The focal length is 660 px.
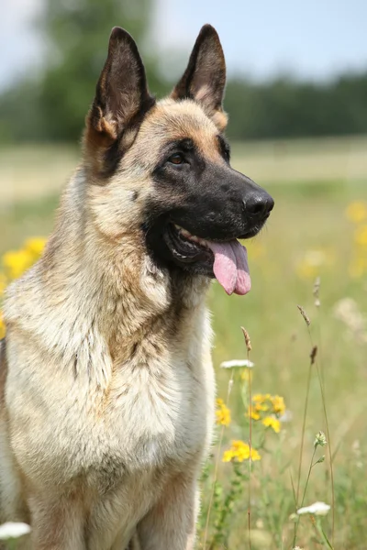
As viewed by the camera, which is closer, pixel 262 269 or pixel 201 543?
pixel 201 543

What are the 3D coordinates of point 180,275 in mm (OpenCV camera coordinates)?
(-14, 2, 2967)

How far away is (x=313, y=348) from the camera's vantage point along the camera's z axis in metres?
2.47

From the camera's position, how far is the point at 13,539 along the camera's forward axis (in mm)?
1544

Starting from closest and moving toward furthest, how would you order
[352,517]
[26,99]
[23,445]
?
[23,445] < [352,517] < [26,99]

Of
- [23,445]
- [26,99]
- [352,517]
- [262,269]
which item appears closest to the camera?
[23,445]

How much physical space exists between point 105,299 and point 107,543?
1.04m

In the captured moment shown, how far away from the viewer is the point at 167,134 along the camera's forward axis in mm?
2924

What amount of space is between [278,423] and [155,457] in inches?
22.2

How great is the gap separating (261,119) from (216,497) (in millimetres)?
44363

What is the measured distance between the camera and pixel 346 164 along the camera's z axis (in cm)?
3272

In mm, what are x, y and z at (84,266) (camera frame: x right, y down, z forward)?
(-415, -37, 2787)

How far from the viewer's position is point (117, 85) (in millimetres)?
2854

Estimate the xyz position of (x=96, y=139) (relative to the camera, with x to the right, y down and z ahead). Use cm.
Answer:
(-38, -59, 288)

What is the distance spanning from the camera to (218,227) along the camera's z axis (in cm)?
281

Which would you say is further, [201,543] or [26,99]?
[26,99]

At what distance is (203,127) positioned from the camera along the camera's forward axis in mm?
3029

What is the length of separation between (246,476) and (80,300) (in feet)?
3.58

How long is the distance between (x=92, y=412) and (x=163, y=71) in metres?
34.1

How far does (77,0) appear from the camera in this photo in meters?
36.0

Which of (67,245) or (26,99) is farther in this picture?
(26,99)

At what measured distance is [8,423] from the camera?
2.79m

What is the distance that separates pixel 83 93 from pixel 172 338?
106 feet
